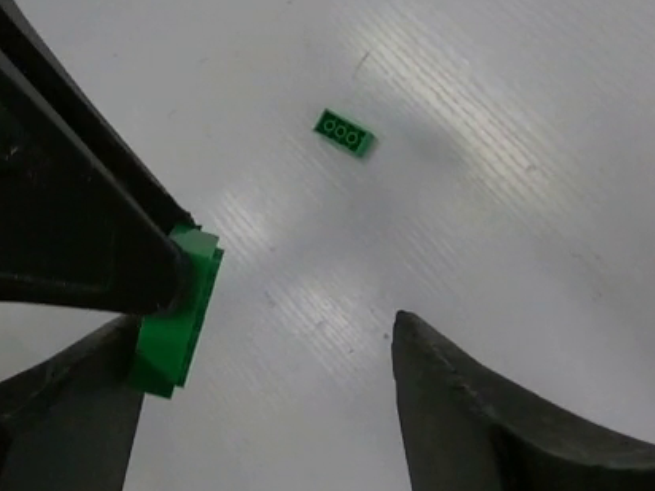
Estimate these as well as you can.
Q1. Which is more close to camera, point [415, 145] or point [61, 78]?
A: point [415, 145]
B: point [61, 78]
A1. B

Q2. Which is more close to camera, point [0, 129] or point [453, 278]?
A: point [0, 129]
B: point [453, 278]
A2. A

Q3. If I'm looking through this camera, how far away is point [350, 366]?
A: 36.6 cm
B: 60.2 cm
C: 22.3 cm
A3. A

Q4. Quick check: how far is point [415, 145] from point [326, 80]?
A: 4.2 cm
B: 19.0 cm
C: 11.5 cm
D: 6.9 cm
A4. D

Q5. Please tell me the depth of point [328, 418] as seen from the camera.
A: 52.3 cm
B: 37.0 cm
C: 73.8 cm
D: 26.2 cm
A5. B

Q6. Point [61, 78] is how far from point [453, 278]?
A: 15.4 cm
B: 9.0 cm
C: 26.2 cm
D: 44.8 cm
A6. C

